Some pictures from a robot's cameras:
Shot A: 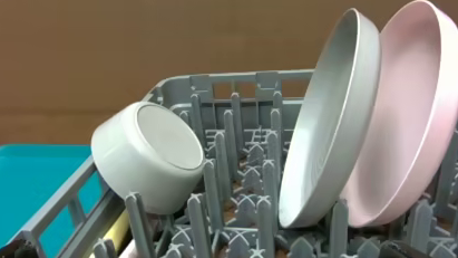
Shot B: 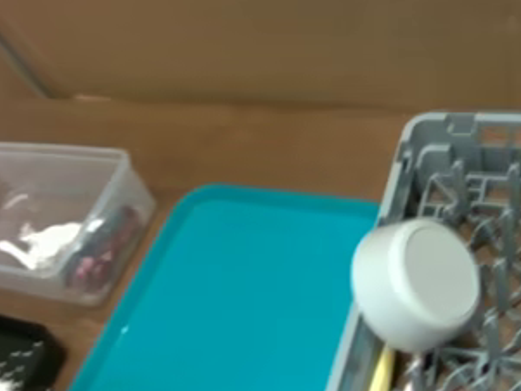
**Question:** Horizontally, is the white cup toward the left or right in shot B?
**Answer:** Right

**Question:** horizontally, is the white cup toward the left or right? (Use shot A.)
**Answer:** Left

